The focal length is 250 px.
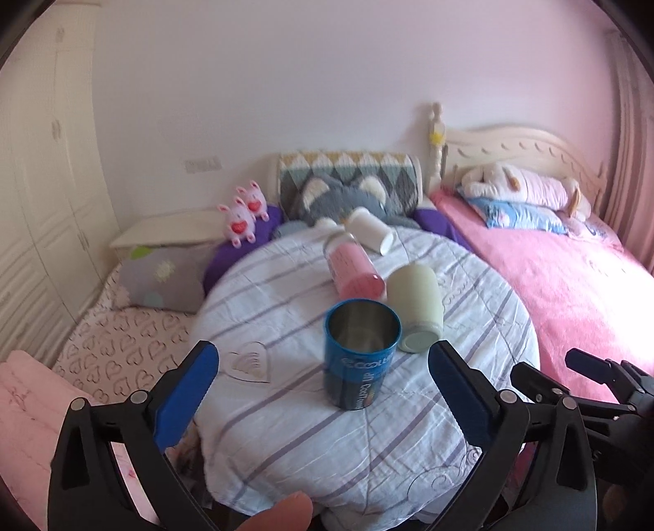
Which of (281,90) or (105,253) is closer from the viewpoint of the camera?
(281,90)

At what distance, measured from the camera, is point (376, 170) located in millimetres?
1123

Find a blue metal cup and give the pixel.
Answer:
(360, 353)

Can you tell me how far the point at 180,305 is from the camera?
945 millimetres

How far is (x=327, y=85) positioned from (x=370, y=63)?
0.256 m

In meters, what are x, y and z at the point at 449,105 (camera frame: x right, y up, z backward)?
(0.660, 0.857, -1.043)

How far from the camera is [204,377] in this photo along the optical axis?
9.2 cm

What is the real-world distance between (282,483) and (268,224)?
0.921m

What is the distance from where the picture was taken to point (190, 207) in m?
1.450

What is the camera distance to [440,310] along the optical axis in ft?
0.970

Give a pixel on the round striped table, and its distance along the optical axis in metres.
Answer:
(286, 427), 0.220 metres

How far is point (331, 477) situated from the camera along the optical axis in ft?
0.581

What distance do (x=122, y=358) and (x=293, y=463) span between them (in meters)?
0.952

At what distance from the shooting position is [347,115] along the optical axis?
113.6 centimetres

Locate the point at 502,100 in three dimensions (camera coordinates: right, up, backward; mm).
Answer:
(1017, 956, -965)

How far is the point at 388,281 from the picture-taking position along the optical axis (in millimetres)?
353

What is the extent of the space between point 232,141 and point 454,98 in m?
1.244

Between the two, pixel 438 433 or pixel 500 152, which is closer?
pixel 438 433

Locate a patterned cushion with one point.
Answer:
[348,180]

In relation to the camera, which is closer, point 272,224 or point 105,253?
point 272,224
